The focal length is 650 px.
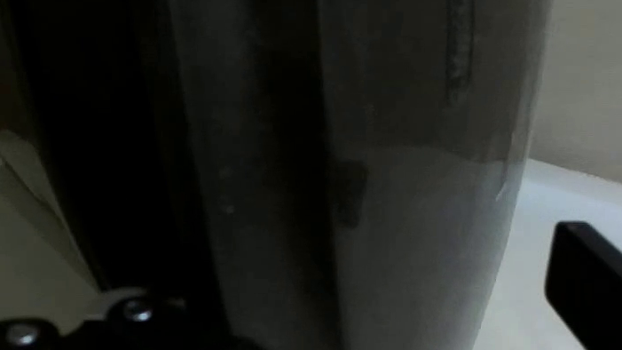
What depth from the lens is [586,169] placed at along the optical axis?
0.696 meters

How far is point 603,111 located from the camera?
26.15 inches

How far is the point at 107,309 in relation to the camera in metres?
0.112

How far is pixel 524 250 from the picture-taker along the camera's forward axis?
0.568 metres

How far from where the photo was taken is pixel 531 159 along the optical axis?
73.0 centimetres

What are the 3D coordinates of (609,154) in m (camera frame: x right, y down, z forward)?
(0.295, -0.020, 0.677)

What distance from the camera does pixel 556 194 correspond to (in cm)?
65.2

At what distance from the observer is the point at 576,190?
0.660 meters

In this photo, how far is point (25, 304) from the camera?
1.572 feet

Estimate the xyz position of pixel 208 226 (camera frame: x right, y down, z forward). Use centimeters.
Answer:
(-2.1, 1.1, 13.4)

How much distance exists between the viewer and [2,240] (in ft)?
1.800
